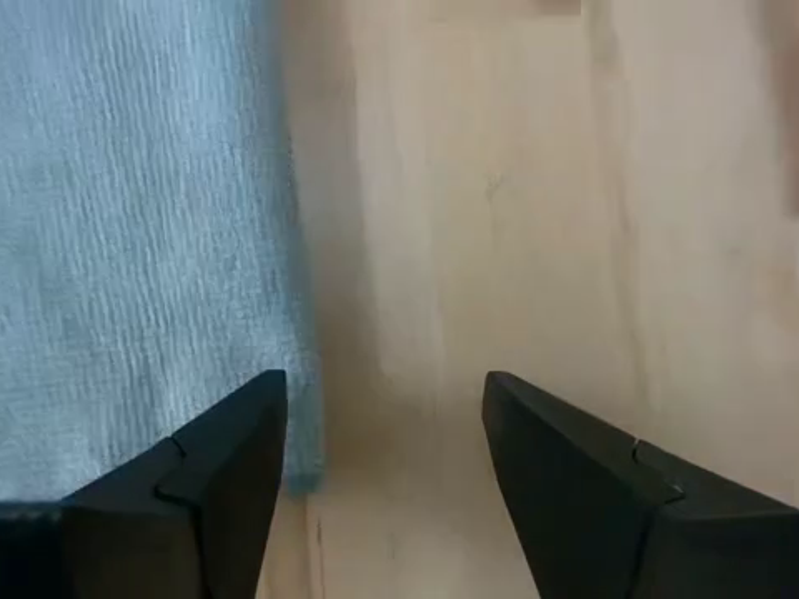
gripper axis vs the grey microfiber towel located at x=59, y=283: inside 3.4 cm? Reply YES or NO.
NO
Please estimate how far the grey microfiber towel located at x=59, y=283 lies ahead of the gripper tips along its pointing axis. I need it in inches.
0.6
